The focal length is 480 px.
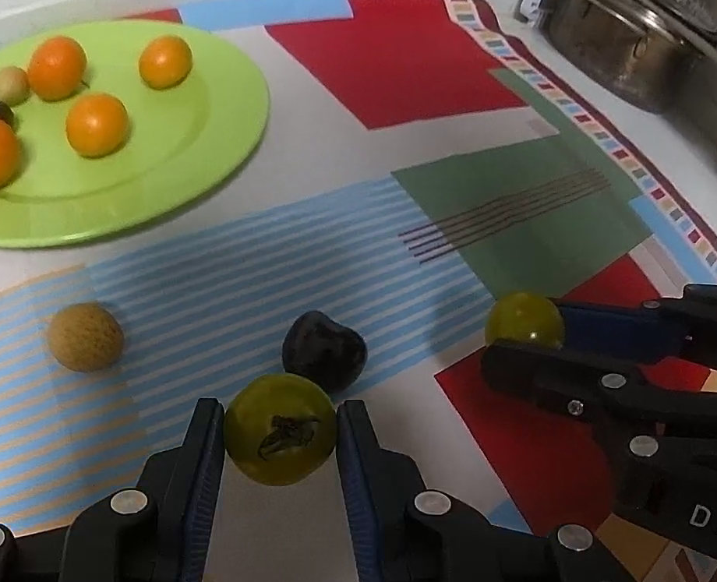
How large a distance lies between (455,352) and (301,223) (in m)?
0.093

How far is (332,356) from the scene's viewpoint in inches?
6.39

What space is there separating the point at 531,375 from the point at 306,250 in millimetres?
117

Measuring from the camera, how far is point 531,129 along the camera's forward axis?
342mm

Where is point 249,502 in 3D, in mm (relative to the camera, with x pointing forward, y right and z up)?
(147, -35, -72)

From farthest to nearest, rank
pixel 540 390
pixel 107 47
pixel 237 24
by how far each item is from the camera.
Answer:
pixel 237 24
pixel 107 47
pixel 540 390

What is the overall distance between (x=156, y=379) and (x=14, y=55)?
25.9 cm

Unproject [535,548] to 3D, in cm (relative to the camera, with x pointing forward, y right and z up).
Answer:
(7.2, 3.3, -4.4)

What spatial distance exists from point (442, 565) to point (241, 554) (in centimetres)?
9.7

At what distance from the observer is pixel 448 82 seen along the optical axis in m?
0.352

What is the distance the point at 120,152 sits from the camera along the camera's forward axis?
0.218m

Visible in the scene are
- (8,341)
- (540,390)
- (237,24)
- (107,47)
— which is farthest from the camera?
(237,24)

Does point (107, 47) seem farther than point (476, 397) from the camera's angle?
Yes

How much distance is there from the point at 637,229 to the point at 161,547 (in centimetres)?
34.9

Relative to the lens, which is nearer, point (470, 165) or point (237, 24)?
point (470, 165)

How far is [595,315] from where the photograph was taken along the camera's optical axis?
15.3 centimetres

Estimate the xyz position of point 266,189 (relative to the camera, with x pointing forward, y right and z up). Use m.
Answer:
(0.232, -0.045, 0.051)

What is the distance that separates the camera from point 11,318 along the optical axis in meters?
0.157

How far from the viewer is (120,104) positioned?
0.676 ft

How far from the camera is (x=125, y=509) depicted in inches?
2.65

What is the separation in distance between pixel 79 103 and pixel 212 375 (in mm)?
153

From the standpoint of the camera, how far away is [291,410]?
0.108 m

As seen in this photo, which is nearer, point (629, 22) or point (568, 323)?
point (568, 323)
